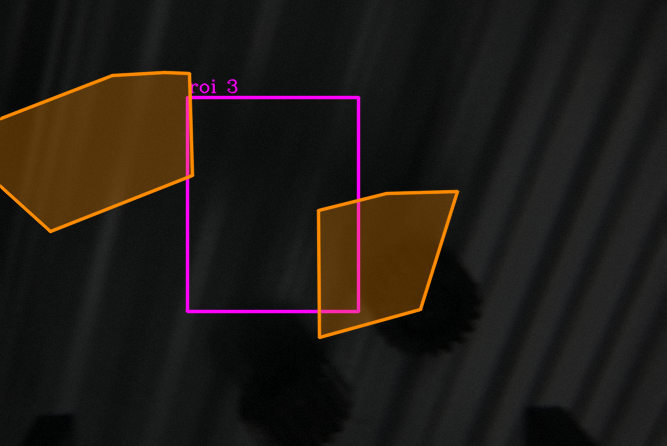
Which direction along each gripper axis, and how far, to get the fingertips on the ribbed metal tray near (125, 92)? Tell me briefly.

Estimate: 34 mm left, 71 mm up and 6 mm back.

